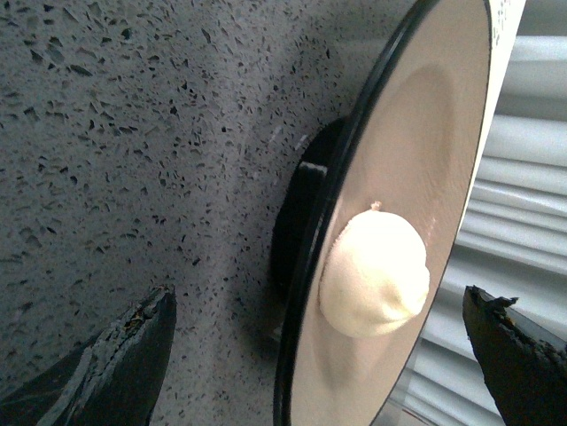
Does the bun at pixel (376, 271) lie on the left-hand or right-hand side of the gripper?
Right
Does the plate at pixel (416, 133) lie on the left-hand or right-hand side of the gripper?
Right
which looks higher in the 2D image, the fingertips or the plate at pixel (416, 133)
The plate at pixel (416, 133)
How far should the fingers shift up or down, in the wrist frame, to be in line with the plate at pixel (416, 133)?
1.0 cm up
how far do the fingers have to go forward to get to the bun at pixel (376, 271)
Roughly 3.2 cm
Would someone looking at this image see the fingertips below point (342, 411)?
No
